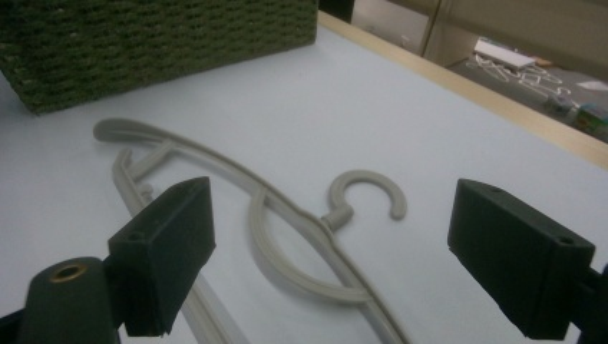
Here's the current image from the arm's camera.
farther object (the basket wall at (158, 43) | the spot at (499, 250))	basket wall at (158, 43)
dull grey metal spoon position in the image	Dull grey metal spoon not visible.
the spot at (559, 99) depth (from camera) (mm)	1710
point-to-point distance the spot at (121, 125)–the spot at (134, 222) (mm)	262
